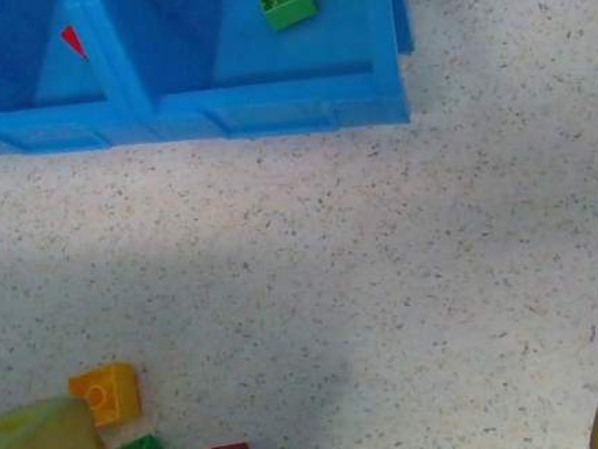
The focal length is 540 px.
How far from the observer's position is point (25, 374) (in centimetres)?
35.4

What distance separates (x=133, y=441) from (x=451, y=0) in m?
0.322

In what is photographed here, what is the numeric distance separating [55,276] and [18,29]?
0.190 metres

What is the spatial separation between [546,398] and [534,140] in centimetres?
13.6

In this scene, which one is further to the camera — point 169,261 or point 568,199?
point 169,261

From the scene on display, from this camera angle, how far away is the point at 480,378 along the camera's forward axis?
26.4 cm

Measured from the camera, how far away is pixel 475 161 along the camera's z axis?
0.973ft

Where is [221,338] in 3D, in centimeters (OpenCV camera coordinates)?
(-4.5, 6.6, 31.6)

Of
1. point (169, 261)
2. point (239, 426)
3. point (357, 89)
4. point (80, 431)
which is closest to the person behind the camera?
point (80, 431)

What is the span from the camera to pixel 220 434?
0.986ft

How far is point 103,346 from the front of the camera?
341 millimetres

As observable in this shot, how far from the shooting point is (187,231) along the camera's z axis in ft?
1.134

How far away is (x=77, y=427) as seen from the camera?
0.091 metres

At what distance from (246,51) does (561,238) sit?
0.235 m

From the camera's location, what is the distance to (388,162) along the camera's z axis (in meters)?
0.314

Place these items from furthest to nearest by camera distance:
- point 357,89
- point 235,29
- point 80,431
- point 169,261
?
point 235,29 → point 169,261 → point 357,89 → point 80,431

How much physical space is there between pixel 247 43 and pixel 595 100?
22.4cm

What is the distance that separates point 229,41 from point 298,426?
255 millimetres

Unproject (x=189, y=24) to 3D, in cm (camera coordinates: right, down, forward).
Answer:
(-6.9, -12.8, 34.8)

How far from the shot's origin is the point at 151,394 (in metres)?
0.321

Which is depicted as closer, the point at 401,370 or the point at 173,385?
the point at 401,370

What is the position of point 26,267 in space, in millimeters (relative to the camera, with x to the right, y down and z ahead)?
(-187, 29, 380)

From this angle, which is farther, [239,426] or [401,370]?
[239,426]
